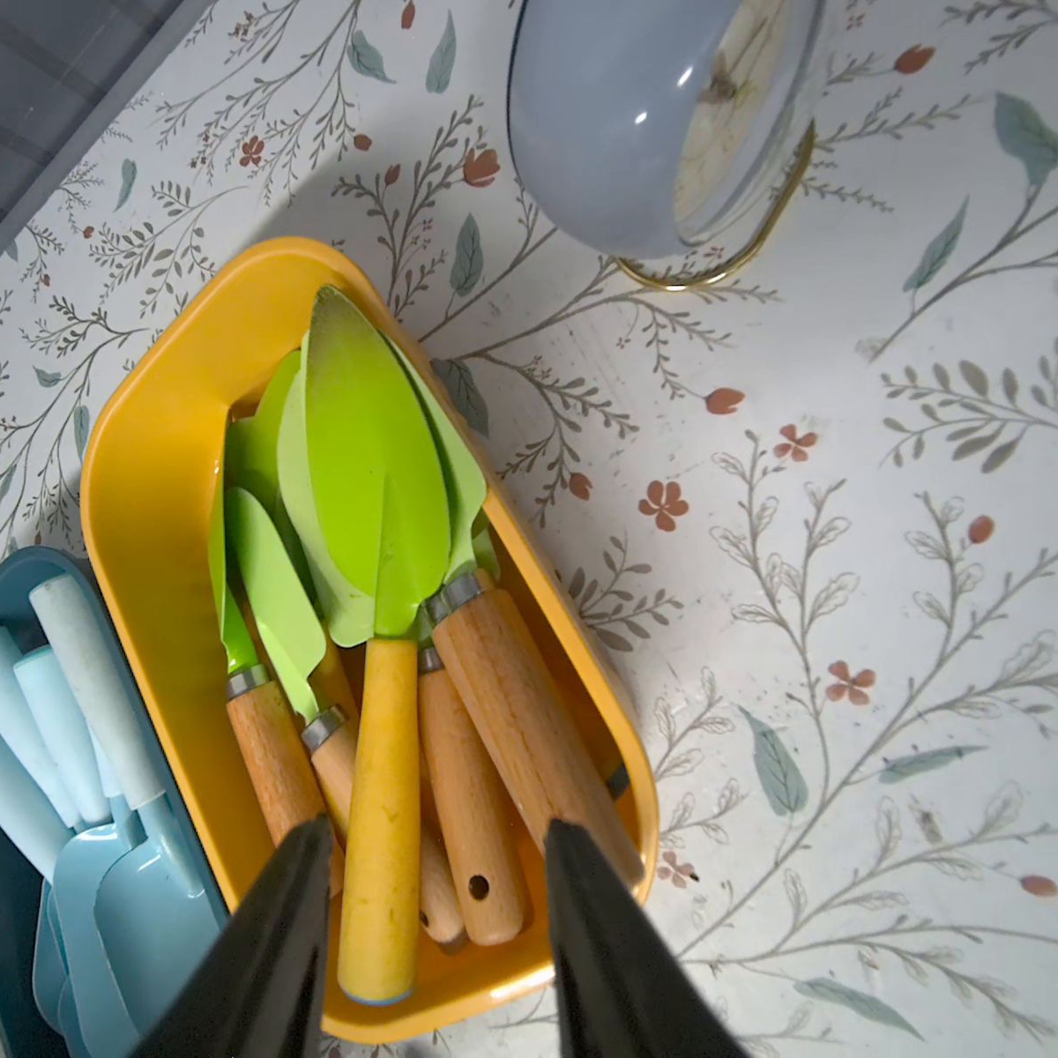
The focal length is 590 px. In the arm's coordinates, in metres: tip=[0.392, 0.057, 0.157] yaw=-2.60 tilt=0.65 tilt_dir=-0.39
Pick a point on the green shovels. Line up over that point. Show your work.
Green shovels: at (365, 475)
Where the gripper would land: (552, 736)
Error right in the image ≈ -0.076 m
Error up in the image ≈ 0.070 m
Image right, in the arm's axes = (cos(yaw), sin(yaw)) = (cos(-2.60), sin(-2.60)) = (-0.857, -0.516)
Image up, in the arm's axes = (-sin(yaw), cos(yaw)) = (0.516, -0.857)
Move = error right × image right + error up × image up = -0.076 × (-0.857, -0.516) + 0.070 × (0.516, -0.857) = (0.101, -0.021) m
Target = tip + move = (0.392, 0.057) + (0.101, -0.021) = (0.493, 0.036) m
Length of the move = √(0.101² + (-0.021)²) = 0.103 m
Lined up to begin with (within 0.02 m)? 0.103 ≥ 0.02, so no
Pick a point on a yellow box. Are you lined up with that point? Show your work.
Yellow box: at (145, 514)
Where the gripper would land: (552, 736)
Error right in the image ≈ -0.196 m
Error up in the image ≈ 0.058 m
Image right, in the arm's axes = (cos(yaw), sin(yaw)) = (cos(-2.60), sin(-2.60)) = (-0.857, -0.516)
Image up, in the arm's axes = (-sin(yaw), cos(yaw)) = (0.516, -0.857)
Move = error right × image right + error up × image up = -0.196 × (-0.857, -0.516) + 0.058 × (0.516, -0.857) = (0.198, 0.051) m
Target = tip + move = (0.392, 0.057) + (0.198, 0.051) = (0.590, 0.108) m
Length of the move = √(0.198² + 0.051²) = 0.204 m
Lined up (within 0.02 m)? 0.204 ≥ 0.02, so no
